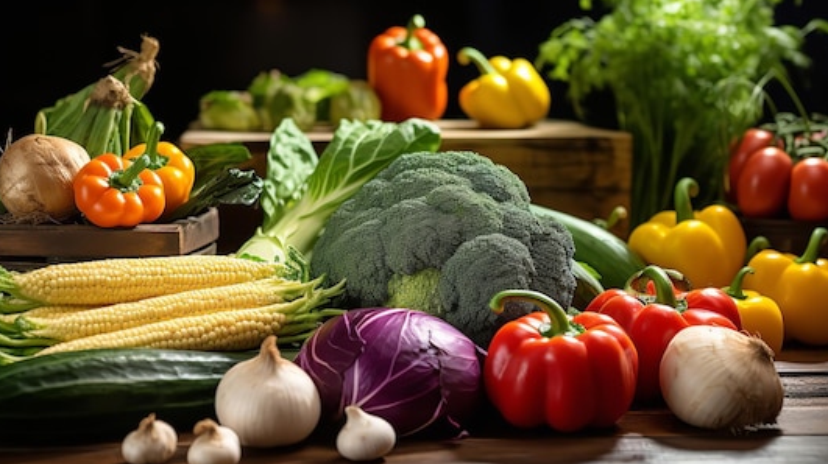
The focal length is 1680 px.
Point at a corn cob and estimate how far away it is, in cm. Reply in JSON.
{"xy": [109, 277], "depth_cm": 110.3}
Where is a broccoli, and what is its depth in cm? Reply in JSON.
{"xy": [445, 242], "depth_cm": 113.6}
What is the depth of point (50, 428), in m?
1.001
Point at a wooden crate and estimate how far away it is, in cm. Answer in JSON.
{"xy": [526, 151], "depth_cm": 143.1}
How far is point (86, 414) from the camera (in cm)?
100.6
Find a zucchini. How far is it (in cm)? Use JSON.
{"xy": [97, 393], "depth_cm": 101.0}
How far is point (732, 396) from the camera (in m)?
1.011
